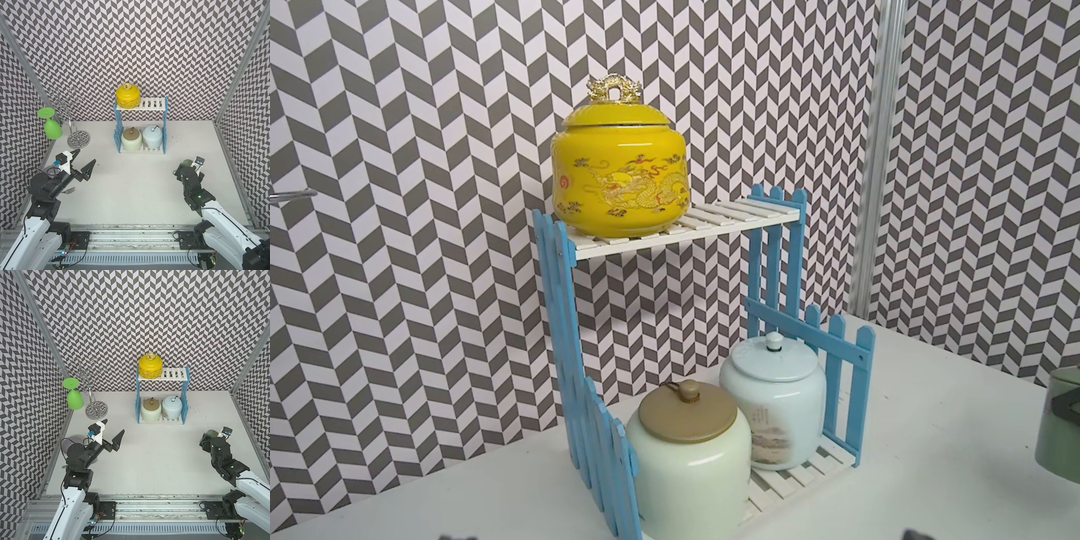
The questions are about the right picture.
Operator: Kindly provide the distance between the brown lid at (687, 416) and the shelf at (763, 219). Answer in cm. Answer in JSON.
Robot: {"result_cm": 22}
Operator: Along its longest axis, how long is the brown lid at (687, 416) (cm)? Answer in JSON.
Robot: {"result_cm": 10}
Operator: I want to know how far the yellow tea canister at (619, 179) is from the camera. Answer in cm. Answer in JSON.
Robot: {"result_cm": 37}
